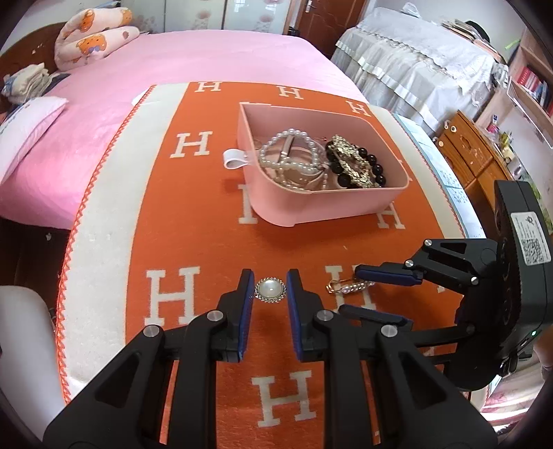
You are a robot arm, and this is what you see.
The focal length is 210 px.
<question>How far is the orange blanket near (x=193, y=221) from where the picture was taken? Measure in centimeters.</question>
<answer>17.6cm</answer>
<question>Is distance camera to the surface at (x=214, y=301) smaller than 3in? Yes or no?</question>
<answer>no</answer>
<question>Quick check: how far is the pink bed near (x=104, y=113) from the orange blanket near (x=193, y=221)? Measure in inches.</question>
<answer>23.2in</answer>
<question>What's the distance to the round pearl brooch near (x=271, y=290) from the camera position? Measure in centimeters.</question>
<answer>12.4cm</answer>
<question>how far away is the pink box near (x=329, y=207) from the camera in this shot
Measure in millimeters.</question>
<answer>179mm</answer>
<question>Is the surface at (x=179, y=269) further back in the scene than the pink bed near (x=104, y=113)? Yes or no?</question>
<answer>no</answer>
